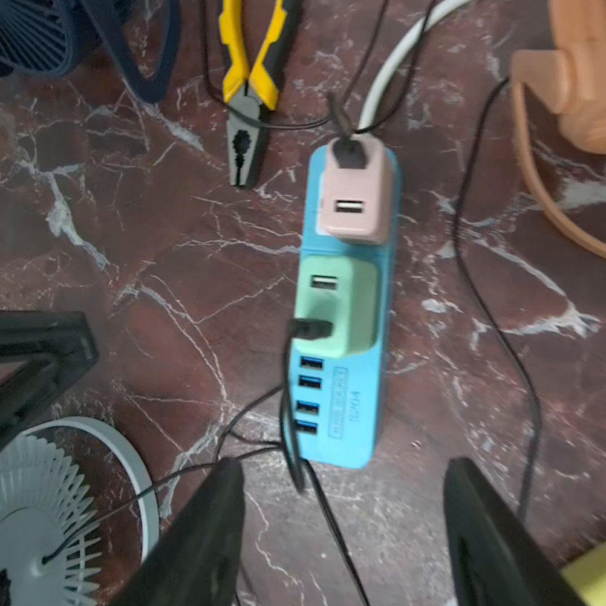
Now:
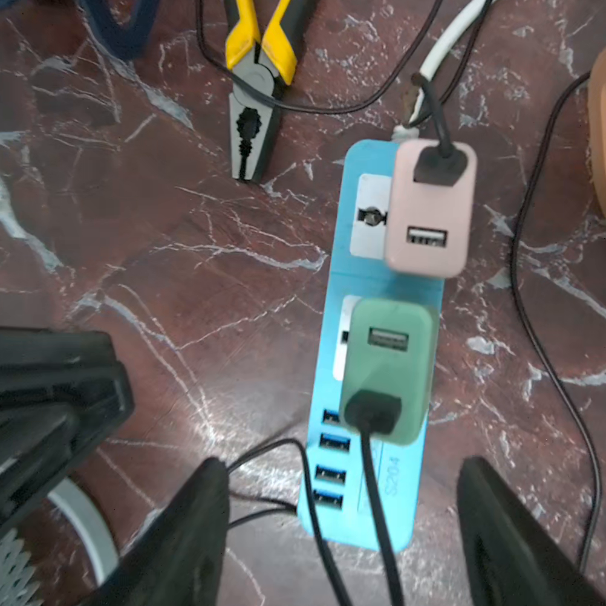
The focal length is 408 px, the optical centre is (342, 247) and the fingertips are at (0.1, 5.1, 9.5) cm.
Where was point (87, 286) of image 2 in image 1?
[128, 278]
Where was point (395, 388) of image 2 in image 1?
[328, 316]
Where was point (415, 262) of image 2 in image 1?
[342, 227]
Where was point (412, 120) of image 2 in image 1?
[363, 127]
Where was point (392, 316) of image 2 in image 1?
[326, 266]
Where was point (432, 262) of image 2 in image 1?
[354, 225]
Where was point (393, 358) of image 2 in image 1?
[326, 294]
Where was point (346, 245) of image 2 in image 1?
[313, 227]
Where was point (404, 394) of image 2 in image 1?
[335, 319]
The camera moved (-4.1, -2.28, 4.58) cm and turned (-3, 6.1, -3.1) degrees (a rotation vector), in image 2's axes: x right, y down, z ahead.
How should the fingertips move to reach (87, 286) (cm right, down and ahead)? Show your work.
Same point in image 1: (128, 278)
Lens distortion: small
With the camera's turn undone = (128, 278) rotated by (3, -6.1, 3.1) degrees = (69, 244)
Disparity in y = 244 - 286 = -42 px
Pixels from centre = 244 - 247 = -3 px
Depth = (focal length * move down - pixels from centre * move ahead) / disparity = (408 * (-2.28) - (-3) * 4.58) / (-42) = (-930.24 - (-13.74)) / (-42) = -916.5 / (-42) = 21.8 cm
Right of the camera ~ -13.6 cm
Down from the camera ~ 1.9 cm
From the fingertips = (right, down, depth) - fingertips = (-13.6, 1.9, 21.8) - (0.1, 5.1, 9.5) = (-13.7, -3.2, 12.3) cm
If I closed now, would that point be between the fingertips? no
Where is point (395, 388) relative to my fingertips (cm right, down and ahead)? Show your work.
Same point in image 1: (328, 316)
Lens distortion: small
With the camera's turn undone = (328, 316) rotated by (3, -6.1, 3.1) degrees = (281, 293)
Disparity in x = 281 - 395 = -114 px
Pixels from centre = 281 - 342 = -61 px
Depth = (focal length * move right - pixels from centre * move ahead) / disparity = (408 * (-4.1) - (-61) * 4.58) / (-114) = (-1672.8 - (-279.38)) / (-114) = -1393.42 / (-114) = 12.2 cm
Right of the camera ~ 1.6 cm
Down from the camera ~ 3.9 cm
From the fingertips = (right, down, depth) - fingertips = (1.6, 3.9, 12.2) - (0.1, 5.1, 9.5) = (1.5, -1.2, 2.7) cm
If I closed now, would that point be between the fingertips? no
